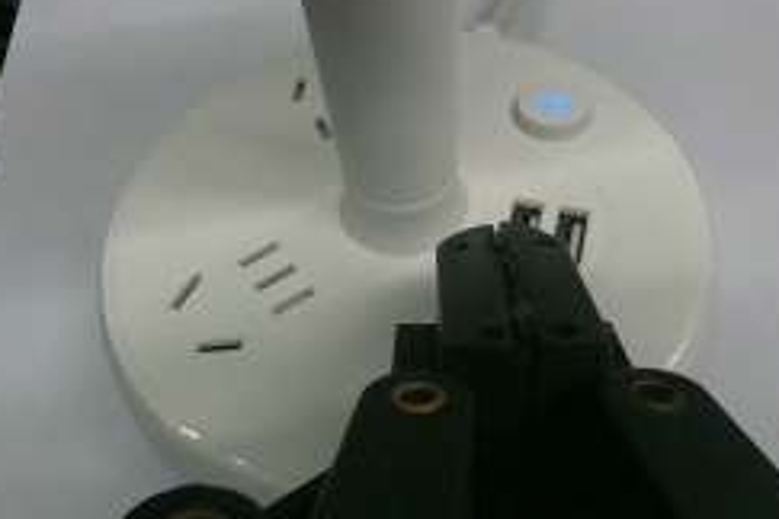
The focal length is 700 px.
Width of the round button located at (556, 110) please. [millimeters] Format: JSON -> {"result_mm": 16}
